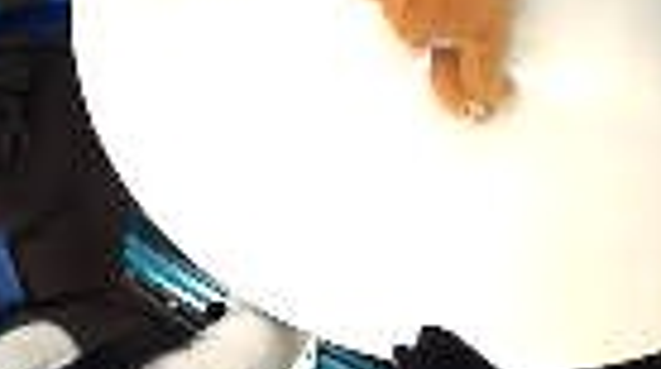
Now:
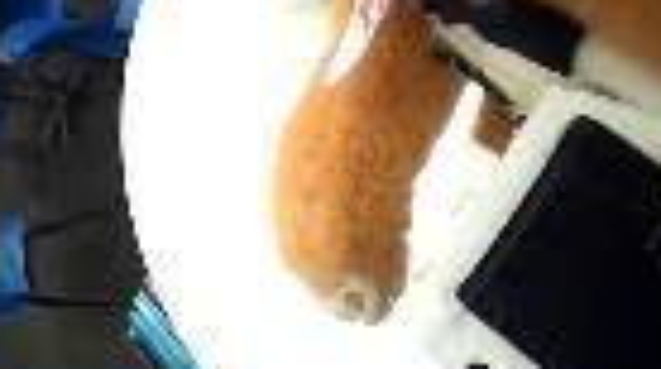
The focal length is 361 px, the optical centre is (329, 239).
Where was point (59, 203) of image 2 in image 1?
[35, 205]
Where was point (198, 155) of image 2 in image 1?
[156, 63]
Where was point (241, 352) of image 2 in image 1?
[235, 234]
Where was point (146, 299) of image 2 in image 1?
[136, 227]
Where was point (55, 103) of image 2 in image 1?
[8, 110]
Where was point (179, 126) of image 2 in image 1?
[133, 45]
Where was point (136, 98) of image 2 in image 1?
[87, 38]
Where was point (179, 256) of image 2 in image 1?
[156, 164]
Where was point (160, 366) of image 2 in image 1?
[163, 296]
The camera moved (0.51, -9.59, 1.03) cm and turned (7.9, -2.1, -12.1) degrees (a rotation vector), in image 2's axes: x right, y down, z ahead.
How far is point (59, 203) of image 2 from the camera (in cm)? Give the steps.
Same point in image 1: (35, 205)
Lens distortion: too large to triangulate
Depth by eye ~ 209.0 cm
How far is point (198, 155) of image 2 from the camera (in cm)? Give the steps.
Same point in image 1: (156, 63)
Lens distortion: too large to triangulate
Depth by eye ~ 40.9 cm
